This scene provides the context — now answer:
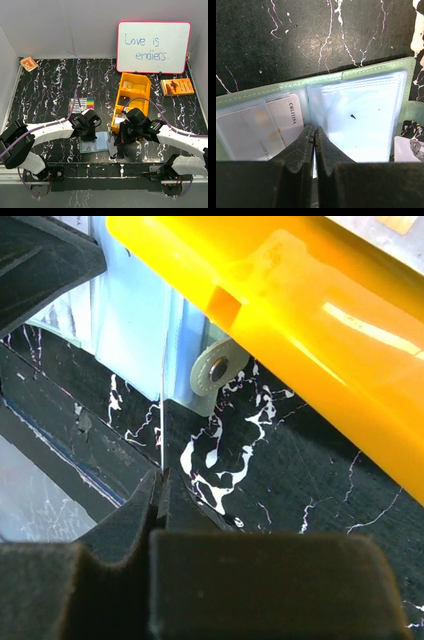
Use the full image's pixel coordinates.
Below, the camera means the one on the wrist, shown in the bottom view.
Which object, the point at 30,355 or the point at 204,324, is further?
the point at 30,355

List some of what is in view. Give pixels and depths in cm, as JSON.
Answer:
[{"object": "orange bin", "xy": [382, 392], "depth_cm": 6.9}]

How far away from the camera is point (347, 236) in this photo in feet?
0.37

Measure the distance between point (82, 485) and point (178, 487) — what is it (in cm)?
23.3

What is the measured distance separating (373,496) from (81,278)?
168 millimetres

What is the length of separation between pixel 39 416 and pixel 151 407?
158 millimetres

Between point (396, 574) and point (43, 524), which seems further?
point (43, 524)

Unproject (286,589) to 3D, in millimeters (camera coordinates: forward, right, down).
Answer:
(31, 6, 13)

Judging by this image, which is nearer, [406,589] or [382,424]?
[382,424]

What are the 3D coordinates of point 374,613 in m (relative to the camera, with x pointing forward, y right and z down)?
(0.030, 0.012, 0.014)

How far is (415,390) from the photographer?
0.247ft

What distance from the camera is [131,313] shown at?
18.9 cm

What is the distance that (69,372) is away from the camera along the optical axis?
0.27 meters

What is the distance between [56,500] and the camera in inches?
15.15

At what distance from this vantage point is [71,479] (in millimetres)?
337

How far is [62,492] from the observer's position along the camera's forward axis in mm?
368

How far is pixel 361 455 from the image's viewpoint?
0.530ft

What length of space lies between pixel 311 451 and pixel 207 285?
11.6cm
